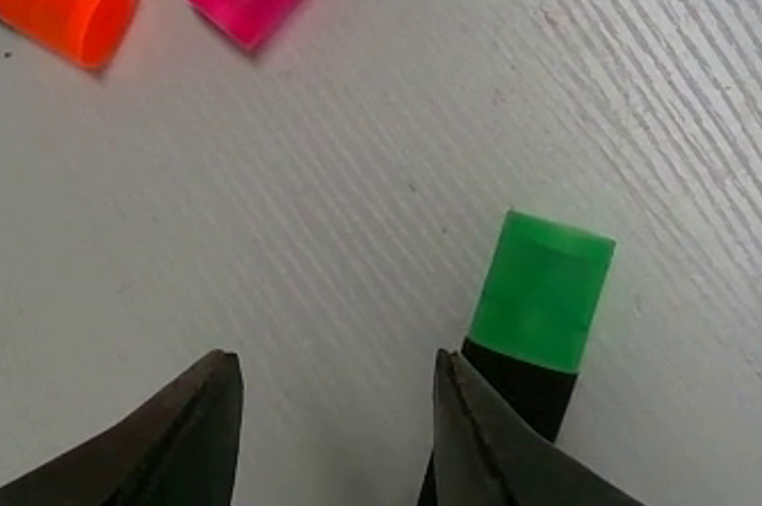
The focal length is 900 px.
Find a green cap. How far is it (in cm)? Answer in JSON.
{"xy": [550, 267], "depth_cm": 20.5}
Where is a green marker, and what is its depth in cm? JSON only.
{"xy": [532, 324], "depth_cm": 20.5}
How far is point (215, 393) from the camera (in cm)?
12.6
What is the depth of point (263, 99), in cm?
23.6
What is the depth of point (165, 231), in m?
0.24
